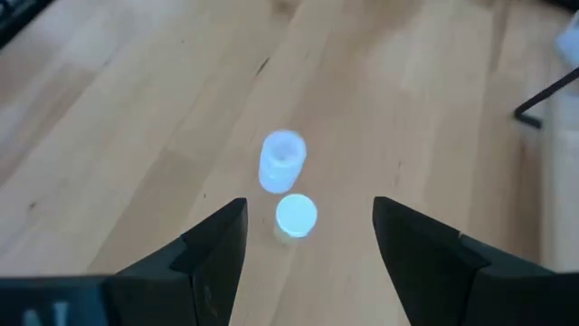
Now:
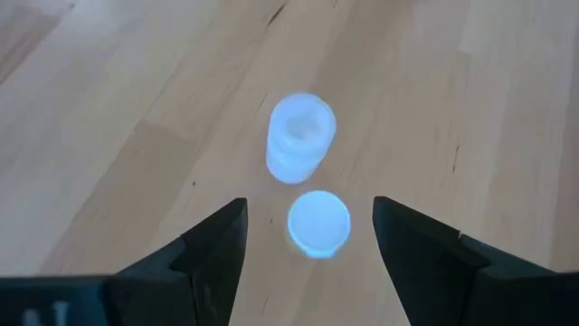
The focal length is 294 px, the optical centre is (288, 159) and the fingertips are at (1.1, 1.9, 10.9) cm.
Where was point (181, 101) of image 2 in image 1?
[193, 134]
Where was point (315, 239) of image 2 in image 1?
[294, 225]
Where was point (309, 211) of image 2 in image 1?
[290, 208]
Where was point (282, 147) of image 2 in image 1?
[270, 166]
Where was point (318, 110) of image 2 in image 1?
[295, 142]
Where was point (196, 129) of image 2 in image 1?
[205, 154]
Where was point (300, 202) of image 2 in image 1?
[284, 202]
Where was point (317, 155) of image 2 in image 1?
[295, 172]
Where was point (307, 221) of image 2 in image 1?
[288, 214]
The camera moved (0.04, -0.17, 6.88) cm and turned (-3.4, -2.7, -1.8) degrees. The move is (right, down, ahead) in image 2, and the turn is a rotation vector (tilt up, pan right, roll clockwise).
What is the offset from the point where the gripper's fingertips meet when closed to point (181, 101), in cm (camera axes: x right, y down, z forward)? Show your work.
Match in image 1: (193, 134)
Lens distortion: small
With the camera's turn undone = (193, 134) rotated by (3.4, 2.7, 1.8) degrees = (209, 114)
Shift in x = 209 − 181 = 28 px
Pixels from centre = 209 − 288 = -79 px
Depth = (focal length × move right − pixels from centre × move ahead) / shift = (294 × 0.04 − (-79) × 6.88) / 28 = (11.76 − (-543.52)) / 28 = 555.28 / 28 = 19.8 cm
Right of the camera = (x − centre x) × depth / focal length = (181 − 288) × 19.8 / 294 = -7.2 cm
Down from the camera = (y − centre y) × depth / focal length = (101 − 159) × 19.8 / 294 = -3.9 cm
Offset = (right, down, depth) − fingertips = (-7.2, -3.9, 19.8) − (1.1, 1.9, 10.9) = (-8.3, -5.8, 8.9) cm
If I closed now, would that point be between the fingertips? no
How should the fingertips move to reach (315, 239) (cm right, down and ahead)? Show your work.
Match in image 1: (294, 225)
Lens distortion: small
With the camera's turn undone = (294, 225) rotated by (3.4, 2.7, 1.8) degrees = (306, 207)
Shift in y = 207 − 239 = -32 px
Pixels from centre = 207 − 159 = 48 px
Depth = (focal length × move down − pixels from centre × move ahead) / shift = (294 × (-0.17) − 48 × 6.88) / (-32) = (-49.98 − 330.24) / (-32) = -380.22 / (-32) = 11.9 cm
Right of the camera = (x − centre x) × depth / focal length = (315 − 288) × 11.9 / 294 = 1.1 cm
Down from the camera = (y − centre y) × depth / focal length = (239 − 159) × 11.9 / 294 = 3.2 cm
Offset = (right, down, depth) − fingertips = (1.1, 3.2, 11.9) − (1.1, 1.9, 10.9) = (0.0, 1.3, 1.0) cm
If I closed now, would that point be between the fingertips? maybe
